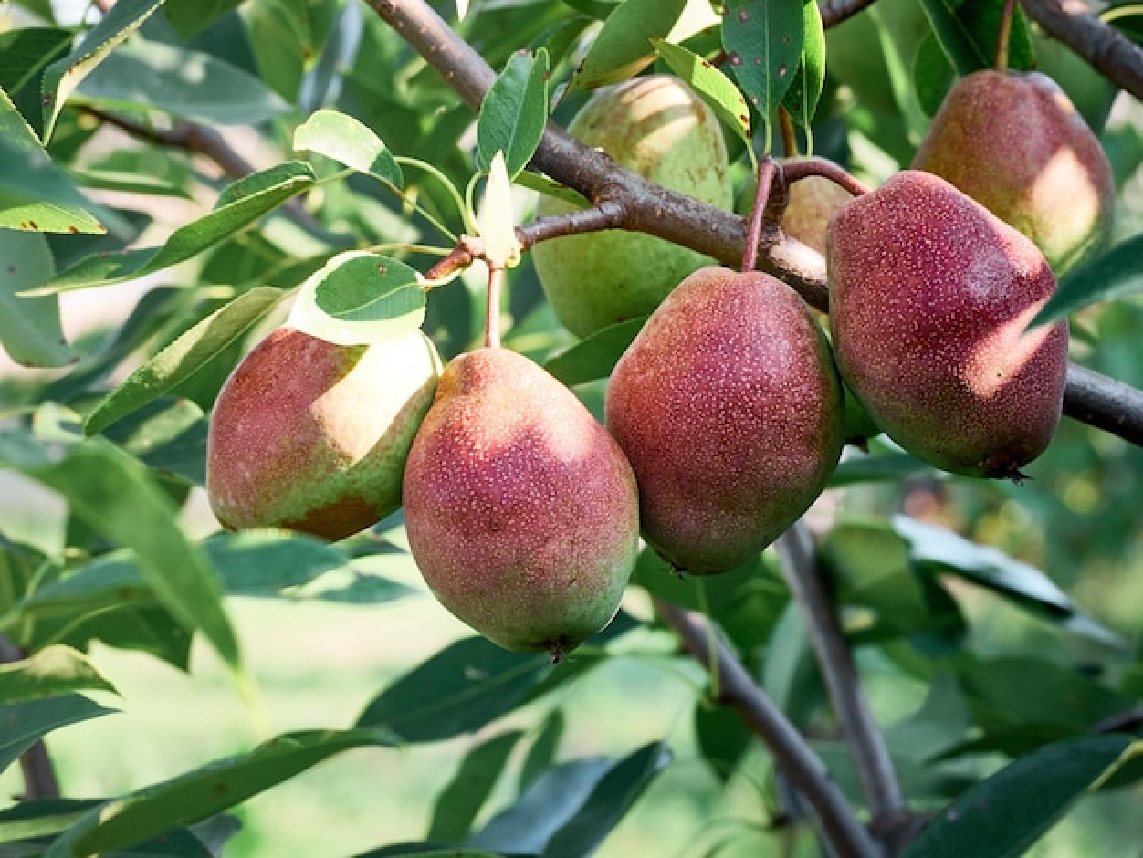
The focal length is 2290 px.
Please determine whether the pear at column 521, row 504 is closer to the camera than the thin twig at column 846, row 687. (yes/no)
yes

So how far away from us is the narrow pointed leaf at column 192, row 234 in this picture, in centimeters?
about 61.9 centimeters

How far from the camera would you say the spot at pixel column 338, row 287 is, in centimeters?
about 59.8 centimeters

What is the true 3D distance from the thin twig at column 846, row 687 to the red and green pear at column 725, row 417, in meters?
about 0.383 meters

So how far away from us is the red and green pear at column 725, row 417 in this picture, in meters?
about 0.614 meters

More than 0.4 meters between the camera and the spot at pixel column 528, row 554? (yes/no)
yes

